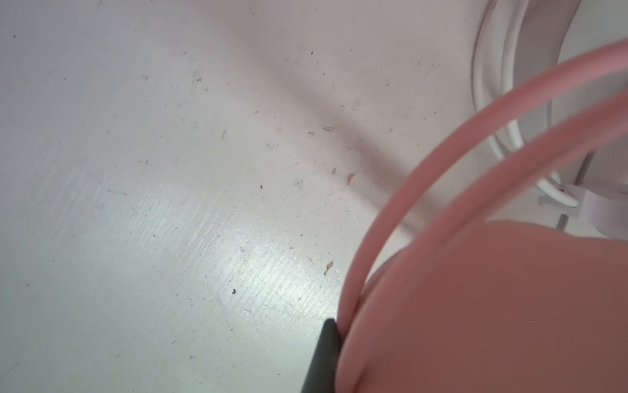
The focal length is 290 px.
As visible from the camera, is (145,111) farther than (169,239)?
No

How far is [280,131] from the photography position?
0.598ft

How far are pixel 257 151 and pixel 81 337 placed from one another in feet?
0.518

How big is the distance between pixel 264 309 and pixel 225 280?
35mm

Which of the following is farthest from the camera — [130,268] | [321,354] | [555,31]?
[130,268]

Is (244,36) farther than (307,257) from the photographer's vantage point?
No

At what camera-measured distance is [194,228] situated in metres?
0.193

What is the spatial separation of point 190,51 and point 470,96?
0.183m

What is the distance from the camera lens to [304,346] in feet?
0.754

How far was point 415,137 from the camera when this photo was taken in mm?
194

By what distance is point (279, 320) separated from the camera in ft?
0.724

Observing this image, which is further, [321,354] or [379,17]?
[379,17]

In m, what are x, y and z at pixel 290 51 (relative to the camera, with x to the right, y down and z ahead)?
(-0.013, -0.082, 0.169)

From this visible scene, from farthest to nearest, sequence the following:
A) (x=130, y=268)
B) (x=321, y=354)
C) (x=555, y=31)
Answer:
(x=130, y=268) > (x=555, y=31) > (x=321, y=354)

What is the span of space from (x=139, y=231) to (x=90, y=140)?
0.055 meters

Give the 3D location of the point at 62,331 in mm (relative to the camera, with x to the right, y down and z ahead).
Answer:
(-155, 78, 202)

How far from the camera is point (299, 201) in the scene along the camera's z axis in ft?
0.645

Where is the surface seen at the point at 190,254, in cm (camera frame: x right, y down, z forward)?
(-7.8, 3.4, 19.8)

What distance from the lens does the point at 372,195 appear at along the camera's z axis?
0.664 feet

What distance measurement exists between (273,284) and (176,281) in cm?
6.2

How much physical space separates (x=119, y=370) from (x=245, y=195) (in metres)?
0.140

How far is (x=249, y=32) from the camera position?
164 millimetres

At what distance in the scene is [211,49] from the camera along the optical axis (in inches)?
6.49
